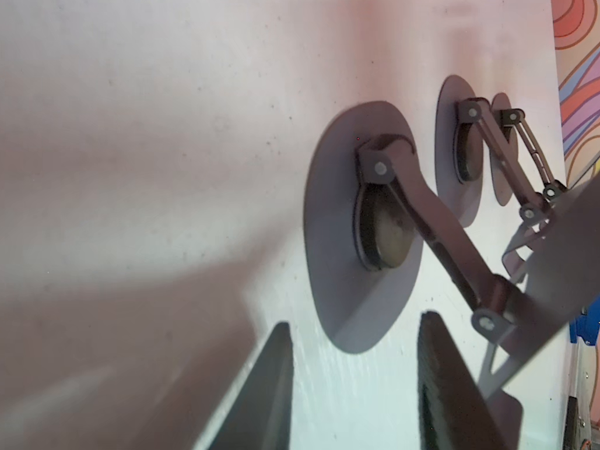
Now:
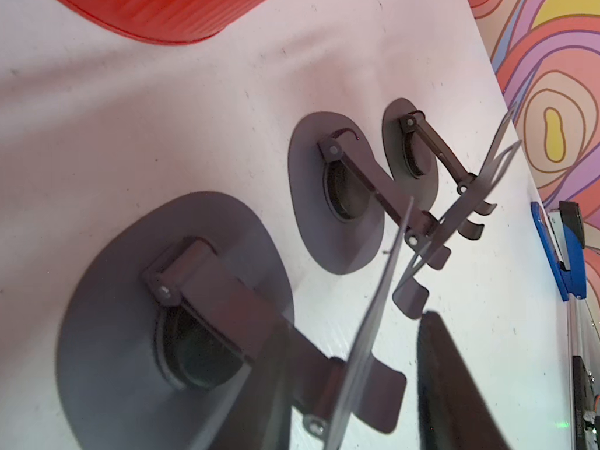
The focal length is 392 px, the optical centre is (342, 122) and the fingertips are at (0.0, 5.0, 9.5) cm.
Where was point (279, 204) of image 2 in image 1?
[427, 143]
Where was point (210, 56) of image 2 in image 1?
out of view
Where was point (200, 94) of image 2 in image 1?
[400, 20]
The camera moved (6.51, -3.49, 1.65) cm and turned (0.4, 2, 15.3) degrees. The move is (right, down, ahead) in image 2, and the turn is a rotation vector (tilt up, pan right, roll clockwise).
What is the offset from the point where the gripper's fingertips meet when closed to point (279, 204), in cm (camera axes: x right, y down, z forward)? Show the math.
Same point in image 1: (427, 143)
Lens distortion: small
Without the rotation = (427, 143) rotated by (-0.4, -2, -15.3) degrees = (416, 124)
Parallax in x = 416 - 279 = 137 px
Pixels from centre = 416 - 342 = 74 px
Depth = (focal length * move right - pixels from centre * move ahead) / parallax = (392 * 6.51 - 74 * 1.65) / 137 = (2551.92 - 122.1) / 137 = 2429.82 / 137 = 17.7 cm
Right of the camera: about -2.9 cm
Down from the camera: about 3.5 cm
From the fingertips = (right, down, depth) - fingertips = (-2.9, 3.5, 17.7) - (0.0, 5.0, 9.5) = (-2.9, -1.5, 8.2) cm
Between the fingers? no
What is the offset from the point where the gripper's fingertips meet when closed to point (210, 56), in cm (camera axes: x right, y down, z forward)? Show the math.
Same point in image 1: out of view, so can't triangulate
Depth by eye: about 16.8 cm
Right of the camera = (x - centre x) * depth / focal length = (210 - 342) * 16.8 / 392 = -5.7 cm
Down from the camera = (y - centre y) * depth / focal length = (56 - 122) * 16.8 / 392 = -2.8 cm
From the fingertips = (right, down, depth) - fingertips = (-5.7, -2.8, 16.8) - (0.0, 5.0, 9.5) = (-5.7, -7.8, 7.3) cm
Between the fingers? no
